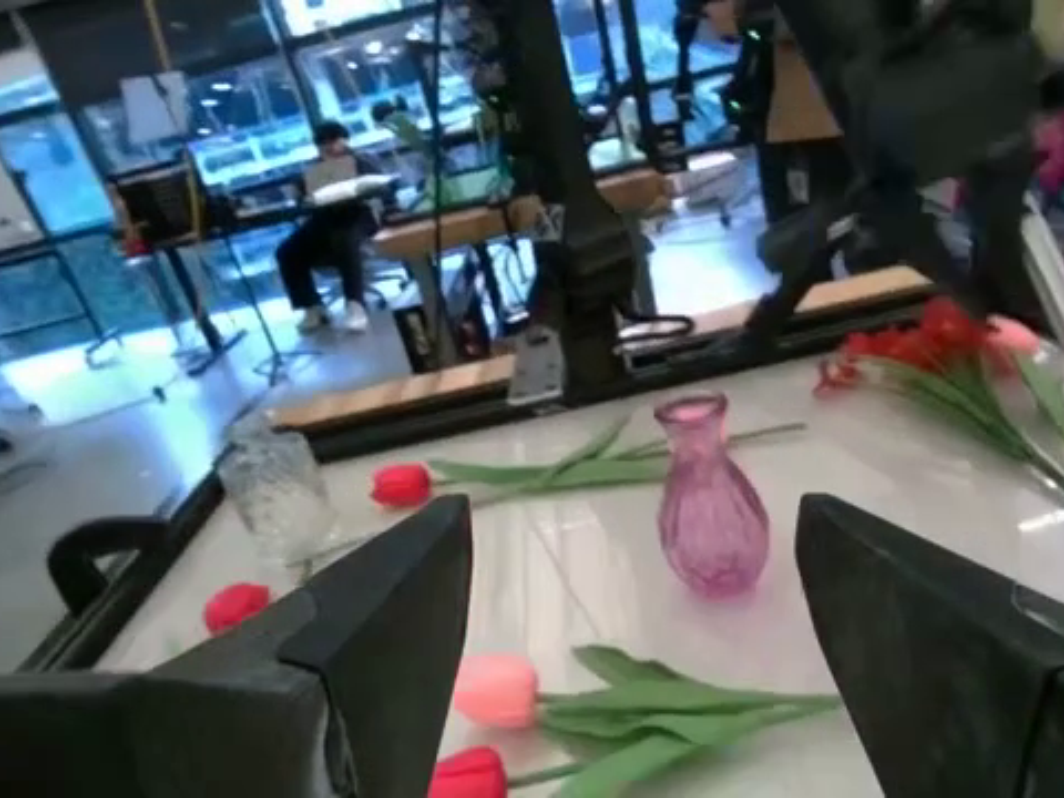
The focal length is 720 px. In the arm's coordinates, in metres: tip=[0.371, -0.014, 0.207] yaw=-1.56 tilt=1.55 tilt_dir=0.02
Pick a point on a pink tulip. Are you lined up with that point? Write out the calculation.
Pink tulip: at (495, 690)
Going straight down, the gripper lands: below the picture
Error right in the picture ≈ -0.085 m
Error up in the picture ≈ 0.168 m
Picture right, in the arm's axes = (cos(yaw), sin(yaw)) = (cos(-1.56), sin(-1.56)) = (0.011, -1.000)
Picture up, in the arm's axes = (-sin(yaw), cos(yaw)) = (1.000, 0.011)
Move = error right × picture right + error up × picture up = -0.085 × (0.011, -1.000) + 0.168 × (1.000, 0.011) = (0.167, 0.087) m
Target = tip + move = (0.371, -0.014) + (0.167, 0.087) = (0.538, 0.073) m
Distance to move = √(0.167² + 0.087²) = 0.188 m
Lined up (within 0.02 m)? 0.188 ≥ 0.02, so no
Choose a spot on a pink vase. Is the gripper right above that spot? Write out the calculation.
Pink vase: at (710, 510)
Going straight down, the gripper lands: below the picture
Error right in the picture ≈ 0.033 m
Error up in the picture ≈ 0.234 m
Picture right, in the arm's axes = (cos(yaw), sin(yaw)) = (cos(-1.56), sin(-1.56)) = (0.011, -1.000)
Picture up, in the arm's axes = (-sin(yaw), cos(yaw)) = (1.000, 0.011)
Move = error right × picture right + error up × picture up = 0.033 × (0.011, -1.000) + 0.234 × (1.000, 0.011) = (0.234, -0.030) m
Target = tip + move = (0.371, -0.014) + (0.234, -0.030) = (0.605, -0.044) m
Distance to move = √(0.234² + (-0.030)²) = 0.236 m
Lined up (within 0.02 m)? 0.236 ≥ 0.02, so no
